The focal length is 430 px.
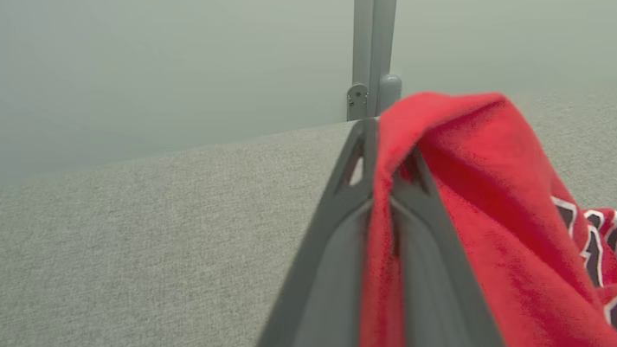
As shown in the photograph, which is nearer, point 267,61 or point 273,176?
point 273,176

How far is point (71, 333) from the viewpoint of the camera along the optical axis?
0.787ft

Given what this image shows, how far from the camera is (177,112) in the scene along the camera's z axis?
541mm

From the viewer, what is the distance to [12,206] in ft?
0.995

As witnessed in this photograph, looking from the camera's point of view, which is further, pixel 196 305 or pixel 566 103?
pixel 566 103

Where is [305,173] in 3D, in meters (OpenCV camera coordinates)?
(-0.002, -0.001, 0.314)

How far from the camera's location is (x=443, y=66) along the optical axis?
561 mm

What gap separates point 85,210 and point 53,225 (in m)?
0.019

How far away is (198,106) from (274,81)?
98 mm

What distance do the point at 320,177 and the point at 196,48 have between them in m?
0.265

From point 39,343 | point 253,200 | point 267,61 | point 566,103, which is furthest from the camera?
point 267,61

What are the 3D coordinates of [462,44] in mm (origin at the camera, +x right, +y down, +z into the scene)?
(210, -175, 543)

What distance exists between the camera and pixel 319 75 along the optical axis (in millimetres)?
540

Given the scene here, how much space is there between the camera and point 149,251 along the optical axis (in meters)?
0.272

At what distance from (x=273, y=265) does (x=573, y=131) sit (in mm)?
286

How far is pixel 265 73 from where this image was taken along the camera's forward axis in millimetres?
523

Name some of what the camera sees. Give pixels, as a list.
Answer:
- red garment [506, 228]

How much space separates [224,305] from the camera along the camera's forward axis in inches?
9.69
